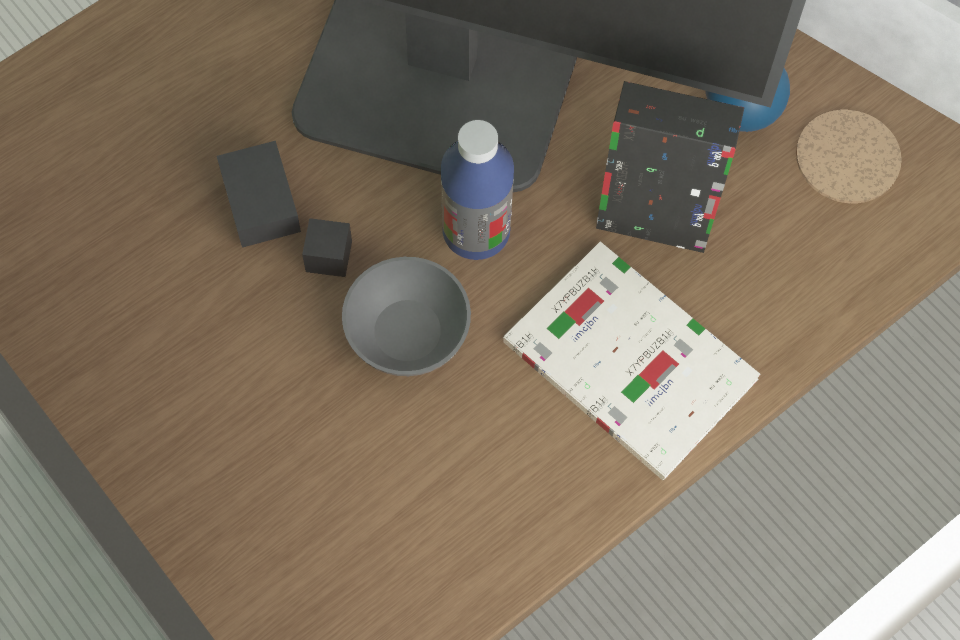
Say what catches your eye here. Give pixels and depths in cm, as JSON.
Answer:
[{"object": "book", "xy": [631, 360], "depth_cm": 133.6}, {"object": "bowl", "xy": [406, 316], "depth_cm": 135.7}]

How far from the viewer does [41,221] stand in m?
1.393

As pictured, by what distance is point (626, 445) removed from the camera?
1.312 metres

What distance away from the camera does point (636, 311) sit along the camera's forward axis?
1.353m

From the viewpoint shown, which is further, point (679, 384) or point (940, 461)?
point (940, 461)

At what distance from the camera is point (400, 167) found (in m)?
1.417

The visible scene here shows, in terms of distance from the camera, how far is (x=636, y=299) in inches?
53.44

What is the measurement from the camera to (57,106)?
4.715 ft

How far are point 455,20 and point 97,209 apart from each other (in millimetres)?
340

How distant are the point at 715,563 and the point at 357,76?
81.0 cm

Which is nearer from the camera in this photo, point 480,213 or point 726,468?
point 480,213

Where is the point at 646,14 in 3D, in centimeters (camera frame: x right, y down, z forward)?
(12.5, -23.0, 125.8)

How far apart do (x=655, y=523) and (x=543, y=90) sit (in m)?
0.710

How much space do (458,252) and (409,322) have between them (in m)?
0.074

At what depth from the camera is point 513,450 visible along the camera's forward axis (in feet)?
4.321

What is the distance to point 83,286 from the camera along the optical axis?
137.0cm

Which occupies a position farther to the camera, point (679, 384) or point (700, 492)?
point (700, 492)

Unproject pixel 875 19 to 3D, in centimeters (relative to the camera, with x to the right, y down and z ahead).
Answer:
(33.1, -25.2, 139.9)
